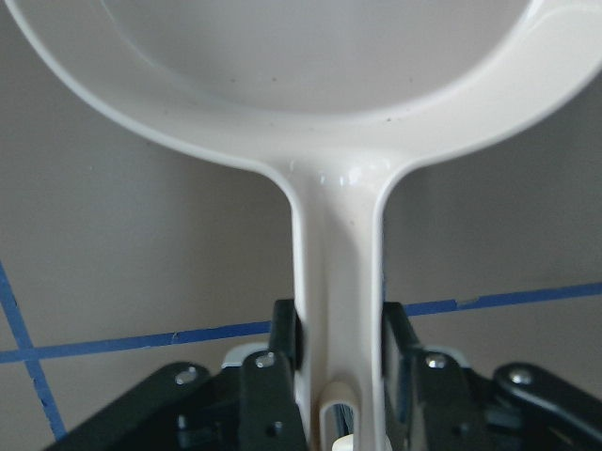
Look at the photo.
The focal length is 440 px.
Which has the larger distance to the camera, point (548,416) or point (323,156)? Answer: point (323,156)
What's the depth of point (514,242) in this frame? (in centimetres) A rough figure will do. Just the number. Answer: 29
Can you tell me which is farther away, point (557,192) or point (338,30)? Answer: point (557,192)
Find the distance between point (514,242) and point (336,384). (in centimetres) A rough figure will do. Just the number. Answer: 19
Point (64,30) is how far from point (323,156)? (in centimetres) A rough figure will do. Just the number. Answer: 10
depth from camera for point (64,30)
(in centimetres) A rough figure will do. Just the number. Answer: 15
